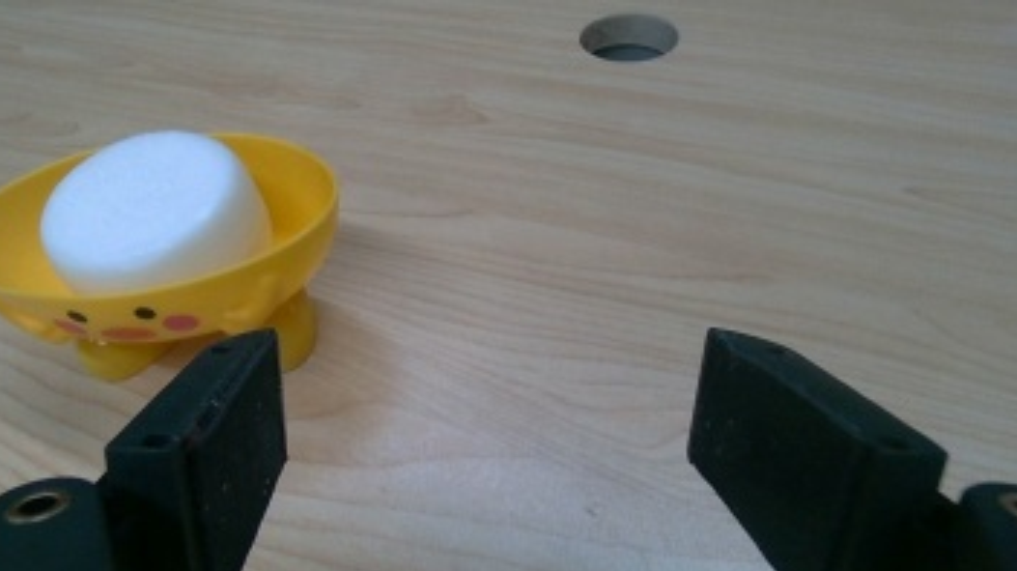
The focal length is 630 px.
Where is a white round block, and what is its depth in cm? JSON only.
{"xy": [152, 210], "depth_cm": 18.2}
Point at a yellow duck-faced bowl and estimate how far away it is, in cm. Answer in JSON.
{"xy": [13, 273], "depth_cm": 20.6}
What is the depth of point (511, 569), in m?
0.172
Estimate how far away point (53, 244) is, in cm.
18.2
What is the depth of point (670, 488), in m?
0.180
